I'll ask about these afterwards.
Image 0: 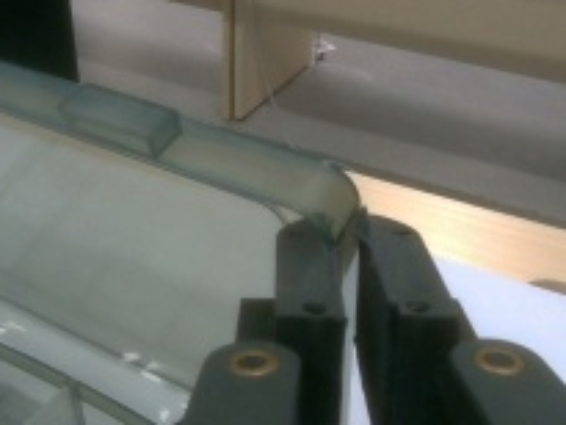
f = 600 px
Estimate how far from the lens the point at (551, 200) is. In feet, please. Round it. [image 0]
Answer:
5 feet.
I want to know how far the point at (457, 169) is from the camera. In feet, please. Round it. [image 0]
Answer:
6 feet.
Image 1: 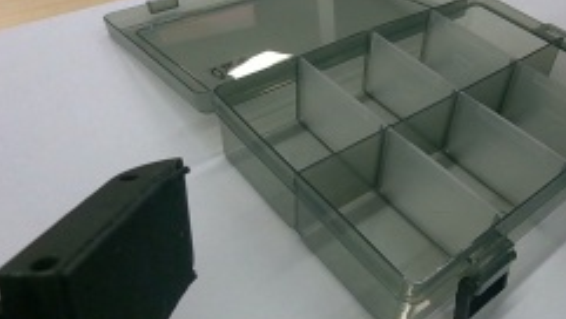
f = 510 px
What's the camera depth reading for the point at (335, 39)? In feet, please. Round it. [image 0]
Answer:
8 feet.
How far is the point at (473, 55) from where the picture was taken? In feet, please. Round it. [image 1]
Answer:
1 foot.
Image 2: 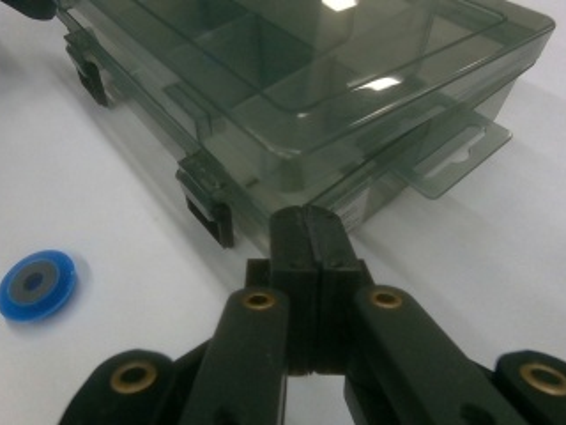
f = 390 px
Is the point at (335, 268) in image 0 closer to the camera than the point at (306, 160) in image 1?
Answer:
Yes.
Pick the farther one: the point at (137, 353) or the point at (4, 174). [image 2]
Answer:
The point at (4, 174).
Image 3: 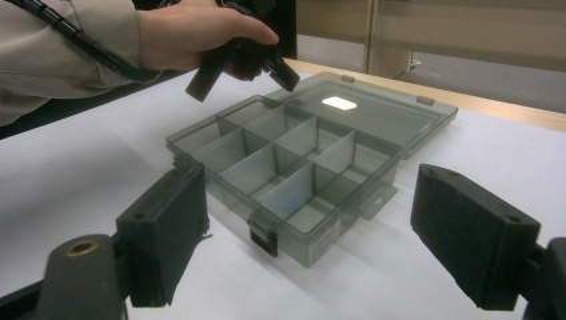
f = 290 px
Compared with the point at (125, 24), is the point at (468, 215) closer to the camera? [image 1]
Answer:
Yes.
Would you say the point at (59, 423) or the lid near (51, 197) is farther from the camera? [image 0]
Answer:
The point at (59, 423).
